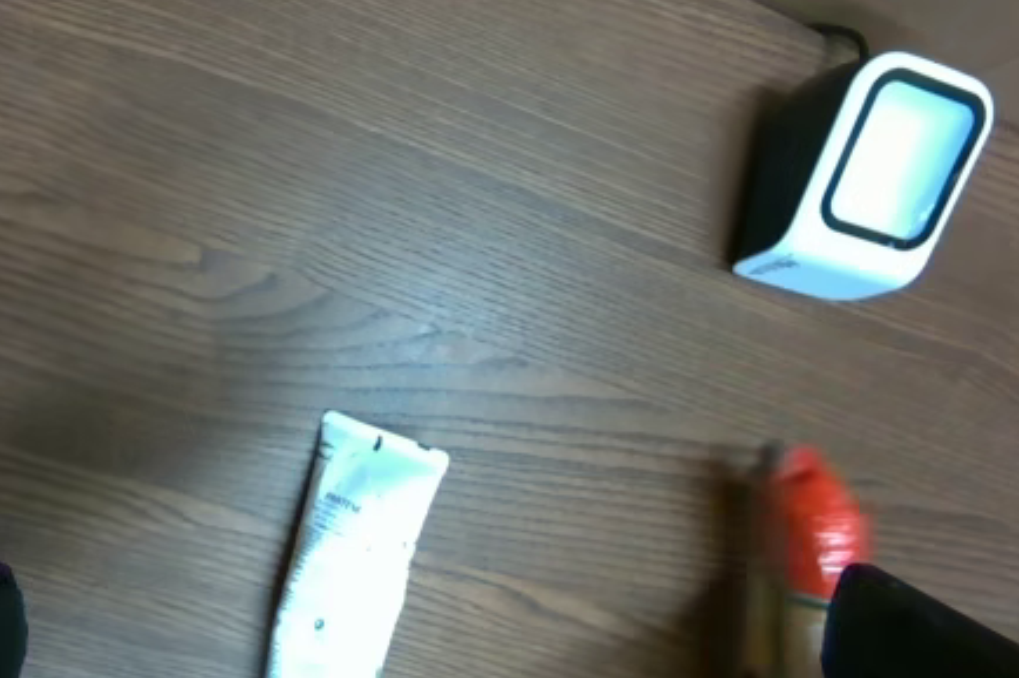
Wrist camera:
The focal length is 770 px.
### In the wrist camera image, which vertical direction is the scanner from the tube? Reply with down or up.
Up.

### Is the width of the scanner larger than 300mm?
No.

### In image coordinates, is the scanner located right or left of the tube?
Right.

